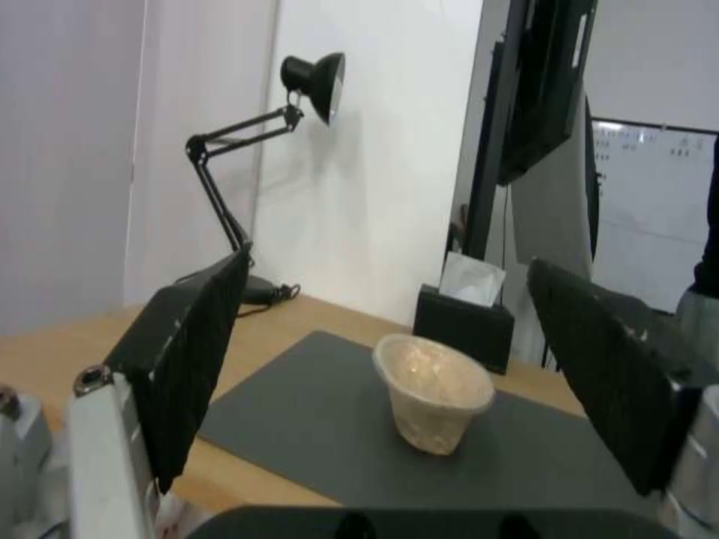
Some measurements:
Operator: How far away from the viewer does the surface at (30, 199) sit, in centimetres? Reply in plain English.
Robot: The surface at (30, 199) appears at a camera distance of 80.7cm.
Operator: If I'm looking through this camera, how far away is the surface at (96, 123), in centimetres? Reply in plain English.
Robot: The range from the camera to the surface at (96, 123) is 92.7cm.
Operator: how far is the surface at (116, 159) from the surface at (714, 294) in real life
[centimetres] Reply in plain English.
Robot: In the real scene, the surface at (714, 294) and the surface at (116, 159) are separated by 175.4cm, point to point.
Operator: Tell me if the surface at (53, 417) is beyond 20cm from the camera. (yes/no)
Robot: yes
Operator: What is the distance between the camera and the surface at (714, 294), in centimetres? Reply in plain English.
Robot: The surface at (714, 294) lies at roughly 107.3cm from the camera.
